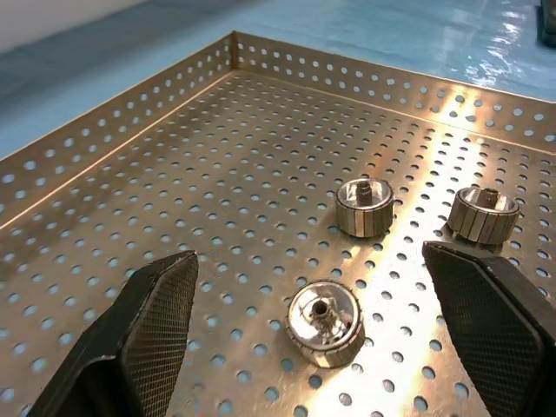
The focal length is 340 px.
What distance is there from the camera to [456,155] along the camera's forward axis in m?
0.28

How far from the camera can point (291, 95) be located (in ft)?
1.12

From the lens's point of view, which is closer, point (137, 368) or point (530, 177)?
point (137, 368)

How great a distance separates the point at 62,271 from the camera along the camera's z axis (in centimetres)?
20.1

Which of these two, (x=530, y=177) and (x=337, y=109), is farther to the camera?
(x=337, y=109)

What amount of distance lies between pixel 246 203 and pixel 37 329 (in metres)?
0.14

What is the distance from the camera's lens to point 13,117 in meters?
0.31

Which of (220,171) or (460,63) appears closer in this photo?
(220,171)

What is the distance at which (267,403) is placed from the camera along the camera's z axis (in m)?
0.15

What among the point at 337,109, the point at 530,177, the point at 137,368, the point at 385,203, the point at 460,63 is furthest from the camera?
the point at 460,63

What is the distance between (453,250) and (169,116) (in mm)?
286

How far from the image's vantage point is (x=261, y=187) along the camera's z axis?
25.1 cm

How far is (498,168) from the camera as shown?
266 mm

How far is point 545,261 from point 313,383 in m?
0.16

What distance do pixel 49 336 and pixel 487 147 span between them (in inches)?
13.30

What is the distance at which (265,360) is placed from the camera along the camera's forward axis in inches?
6.60

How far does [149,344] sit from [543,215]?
26.8cm

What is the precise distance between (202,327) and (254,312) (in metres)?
0.03

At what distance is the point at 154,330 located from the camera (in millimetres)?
72

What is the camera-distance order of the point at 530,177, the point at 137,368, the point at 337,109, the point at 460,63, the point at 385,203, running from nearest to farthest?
the point at 137,368 < the point at 385,203 < the point at 530,177 < the point at 337,109 < the point at 460,63

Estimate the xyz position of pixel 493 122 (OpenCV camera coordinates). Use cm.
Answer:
(18.3, -7.5, 28.7)

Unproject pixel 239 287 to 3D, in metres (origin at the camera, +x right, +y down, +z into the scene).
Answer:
(-0.022, 0.044, 0.196)

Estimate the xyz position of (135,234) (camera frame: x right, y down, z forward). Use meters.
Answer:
(-0.092, 0.015, 0.221)
